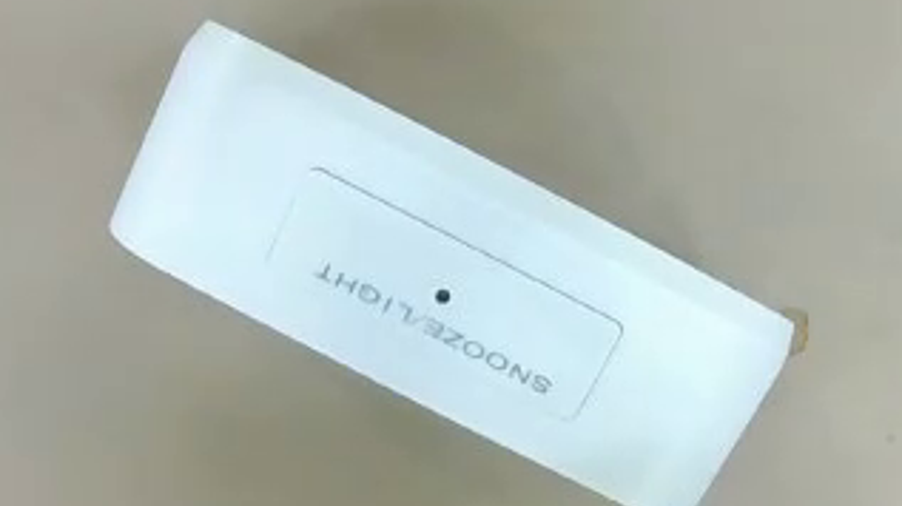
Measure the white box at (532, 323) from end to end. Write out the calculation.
Real span ≈ 13.2 cm
Edges: (150, 126), (742, 431)
Apparent span = √((742 − 150)² + (431 − 126)²) = 666 px
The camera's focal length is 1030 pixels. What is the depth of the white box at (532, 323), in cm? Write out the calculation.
Distance from the camera = focal length × real span ÷ apparent span = 1030 × 13.2 ÷ 666 = 20.4 cm
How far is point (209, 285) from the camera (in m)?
0.197
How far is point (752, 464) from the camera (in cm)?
26.9
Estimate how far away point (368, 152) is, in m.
0.191
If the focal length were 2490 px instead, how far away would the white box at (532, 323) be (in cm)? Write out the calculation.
Distance from the camera = focal length × real span ÷ apparent span = 2490 × 13.2 ÷ 666 = 49.4 cm
